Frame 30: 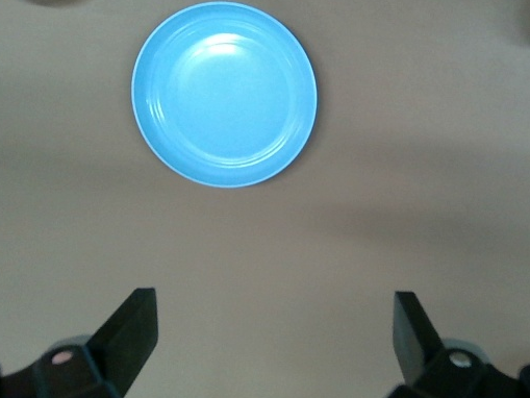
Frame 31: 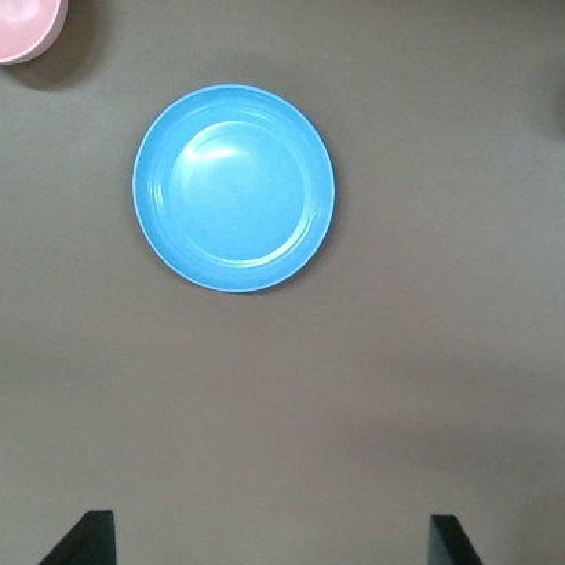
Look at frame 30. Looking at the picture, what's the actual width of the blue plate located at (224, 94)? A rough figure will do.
20 cm
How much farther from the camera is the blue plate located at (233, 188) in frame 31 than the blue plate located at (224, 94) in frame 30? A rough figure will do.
9 cm
